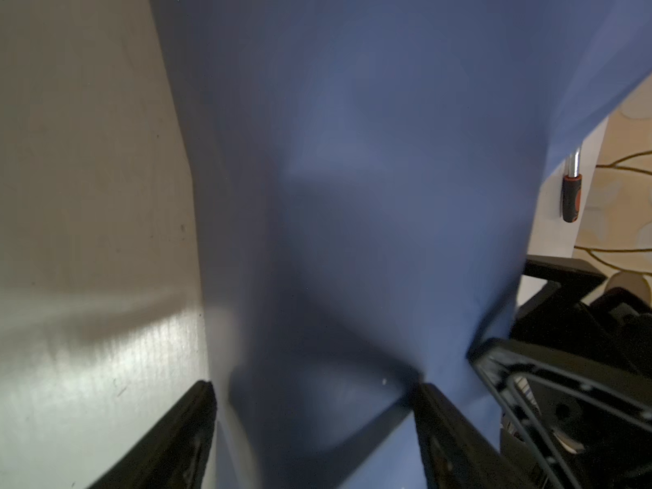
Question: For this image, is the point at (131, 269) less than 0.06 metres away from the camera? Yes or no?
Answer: No.

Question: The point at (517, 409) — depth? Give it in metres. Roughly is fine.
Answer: 0.12 metres.

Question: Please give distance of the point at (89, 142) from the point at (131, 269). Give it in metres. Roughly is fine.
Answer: 0.04 metres.

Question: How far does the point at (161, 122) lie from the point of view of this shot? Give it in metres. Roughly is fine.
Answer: 0.10 metres.

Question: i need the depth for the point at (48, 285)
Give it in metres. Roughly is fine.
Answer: 0.09 metres.

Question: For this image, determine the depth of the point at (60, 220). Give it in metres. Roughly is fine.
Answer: 0.09 metres.

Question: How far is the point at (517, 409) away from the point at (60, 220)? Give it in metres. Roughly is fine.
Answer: 0.19 metres.

